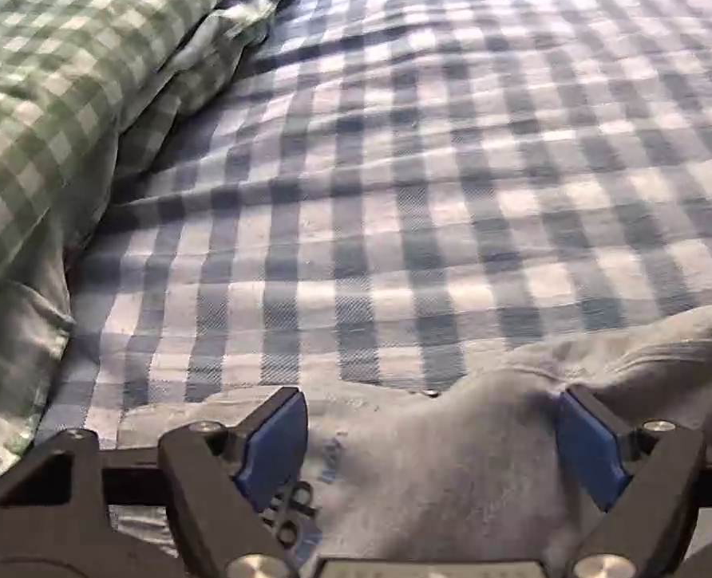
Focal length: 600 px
please estimate depth for the bunched green checked duvet near (25,62)
Answer in cm.
Somewhere near 23.5 centimeters.
How far away from the viewer does the spot at (532,149) sit (cm)?
Depth: 26.3 centimeters.
Can you tell if the blue checked bed sheet near (545,62) is closer to the camera than the spot at (78,315)?
Nope
I'd like the distance from the camera to the spot at (696,233). Answer in cm.
21.0 centimeters or so.
Can you tell how far the spot at (153,251) is from the camera (cm)?
Approximately 27.2 centimeters.
i need the depth for the spot at (218,96)
Answer in cm.
Maybe 35.8 centimeters.
What is the true 3D distance from the blue checked bed sheet near (545,62) to the bunched green checked duvet near (25,62) (cm)?
My estimate is 28.1 centimeters.
hey which is further back, the spot at (563,102) or the spot at (435,366)
That would be the spot at (563,102).
